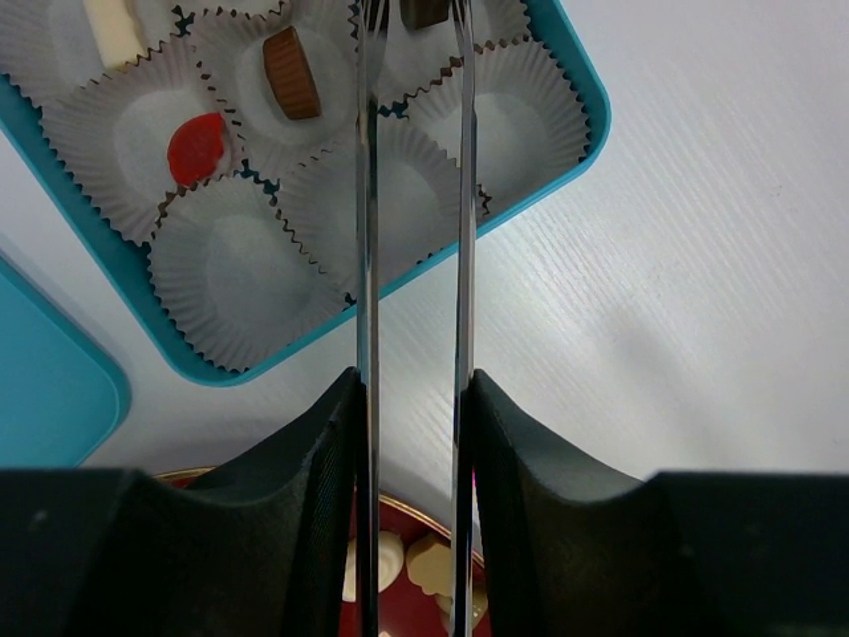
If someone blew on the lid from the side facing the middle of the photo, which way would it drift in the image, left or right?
left
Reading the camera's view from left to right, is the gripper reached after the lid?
yes
